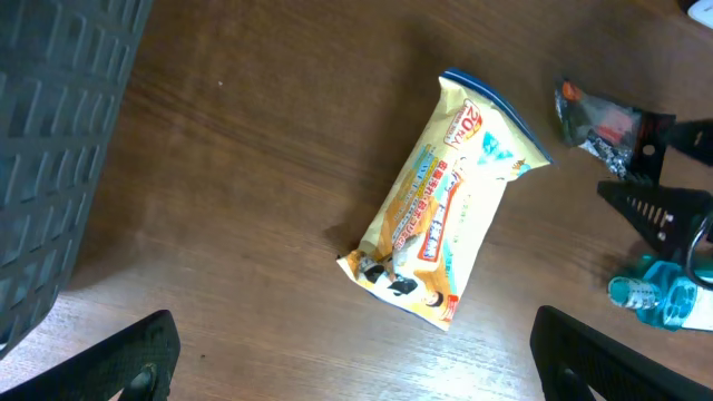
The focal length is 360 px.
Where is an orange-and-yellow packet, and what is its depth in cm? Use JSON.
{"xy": [476, 149], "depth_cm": 30.6}
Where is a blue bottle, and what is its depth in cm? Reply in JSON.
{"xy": [672, 304], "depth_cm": 36.6}
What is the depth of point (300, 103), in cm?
31.7
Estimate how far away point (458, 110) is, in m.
0.288
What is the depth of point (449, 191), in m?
0.313
